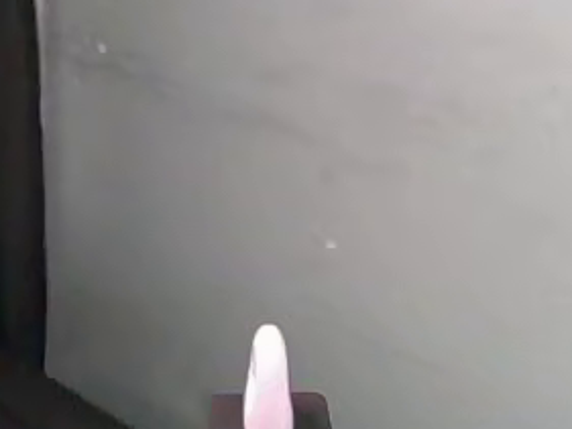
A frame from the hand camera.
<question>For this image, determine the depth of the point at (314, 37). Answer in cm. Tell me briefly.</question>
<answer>76.5 cm, roughly.</answer>
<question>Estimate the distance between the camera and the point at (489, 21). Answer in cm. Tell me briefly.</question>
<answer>Depth: 67.5 cm.</answer>
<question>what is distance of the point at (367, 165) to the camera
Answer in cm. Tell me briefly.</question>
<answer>Its depth is about 78.4 cm.</answer>
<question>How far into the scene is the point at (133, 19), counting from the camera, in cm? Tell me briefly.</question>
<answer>Somewhere near 87.7 cm.</answer>
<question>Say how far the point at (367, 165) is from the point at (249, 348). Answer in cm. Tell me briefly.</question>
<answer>Somewhere around 28.4 cm.</answer>
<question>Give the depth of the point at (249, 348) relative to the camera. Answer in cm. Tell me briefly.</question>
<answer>Around 94.5 cm.</answer>
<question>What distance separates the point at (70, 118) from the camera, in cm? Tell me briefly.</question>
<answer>The depth is 98.5 cm.</answer>
